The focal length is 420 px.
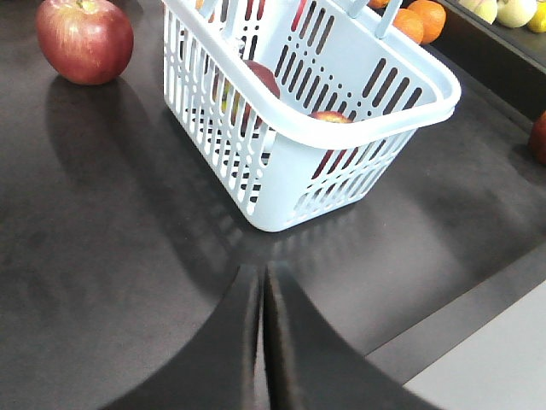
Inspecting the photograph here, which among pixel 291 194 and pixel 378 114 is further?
pixel 378 114

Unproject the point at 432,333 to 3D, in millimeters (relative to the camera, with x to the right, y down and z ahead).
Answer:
(146, 121, 362)

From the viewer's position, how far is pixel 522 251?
1.535 ft

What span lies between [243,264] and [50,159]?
20.3cm

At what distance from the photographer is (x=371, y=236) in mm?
428

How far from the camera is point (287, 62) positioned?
0.517m

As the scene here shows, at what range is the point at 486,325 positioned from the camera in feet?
1.227

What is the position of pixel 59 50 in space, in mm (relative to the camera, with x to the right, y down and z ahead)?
(-202, -140, 427)

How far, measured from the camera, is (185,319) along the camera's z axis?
32.0 cm

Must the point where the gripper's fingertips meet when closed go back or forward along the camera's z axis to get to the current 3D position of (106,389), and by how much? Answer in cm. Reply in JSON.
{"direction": "forward", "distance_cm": 15.6}

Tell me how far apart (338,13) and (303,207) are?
217 mm

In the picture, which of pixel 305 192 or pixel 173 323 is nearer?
pixel 173 323

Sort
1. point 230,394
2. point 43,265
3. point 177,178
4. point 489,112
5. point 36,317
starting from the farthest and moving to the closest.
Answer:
point 489,112 > point 177,178 > point 43,265 > point 36,317 > point 230,394

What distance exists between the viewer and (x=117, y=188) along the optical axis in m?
0.388

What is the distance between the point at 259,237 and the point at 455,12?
611 millimetres

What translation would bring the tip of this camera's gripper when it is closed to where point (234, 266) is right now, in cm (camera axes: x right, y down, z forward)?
(-2.3, 3.5, 24.2)

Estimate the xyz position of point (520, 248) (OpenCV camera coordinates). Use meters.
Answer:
(0.287, 0.063, 0.471)

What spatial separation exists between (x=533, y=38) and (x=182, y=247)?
0.962m

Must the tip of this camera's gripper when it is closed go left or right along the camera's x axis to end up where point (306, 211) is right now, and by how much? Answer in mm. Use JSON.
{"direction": "right", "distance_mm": 41}

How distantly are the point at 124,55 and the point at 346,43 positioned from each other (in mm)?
238

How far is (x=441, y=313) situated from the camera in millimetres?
380

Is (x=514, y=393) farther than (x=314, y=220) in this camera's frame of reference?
No

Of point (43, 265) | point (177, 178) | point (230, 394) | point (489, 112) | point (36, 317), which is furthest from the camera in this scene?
point (489, 112)

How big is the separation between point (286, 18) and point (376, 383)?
49.3cm

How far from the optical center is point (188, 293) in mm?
335

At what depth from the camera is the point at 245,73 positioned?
29.1 cm

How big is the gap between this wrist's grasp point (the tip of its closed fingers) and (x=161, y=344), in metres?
0.212
